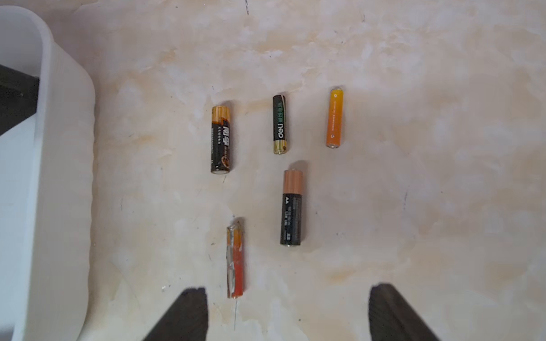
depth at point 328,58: 9.8 inches
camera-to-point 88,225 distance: 9.2 inches
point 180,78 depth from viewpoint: 10.4 inches
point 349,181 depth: 8.9 inches
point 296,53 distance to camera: 10.0 inches
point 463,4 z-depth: 9.6 inches
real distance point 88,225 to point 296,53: 8.1 inches
